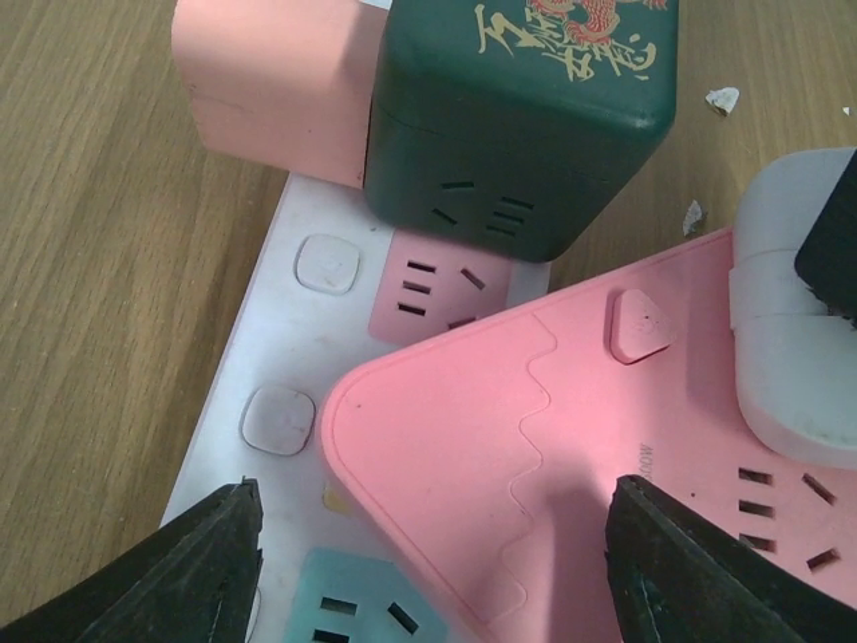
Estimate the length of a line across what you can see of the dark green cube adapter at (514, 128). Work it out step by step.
Actual size ~ 5.7 cm
Edge pixels: (370, 125), (665, 132)
Size in pixels = sqrt((665 - 370)**2 + (132 - 125)**2) = 295 px
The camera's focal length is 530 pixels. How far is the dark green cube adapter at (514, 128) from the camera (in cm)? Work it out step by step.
Distance from the camera = focal length * actual size / size in pixels = 530 * 5.7 / 295 = 10.2 cm
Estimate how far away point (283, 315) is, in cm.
13.1
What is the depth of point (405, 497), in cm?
9.3
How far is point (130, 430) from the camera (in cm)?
14.6
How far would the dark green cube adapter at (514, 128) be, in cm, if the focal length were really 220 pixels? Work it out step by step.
Distance from the camera = focal length * actual size / size in pixels = 220 * 5.7 / 295 = 4.3 cm
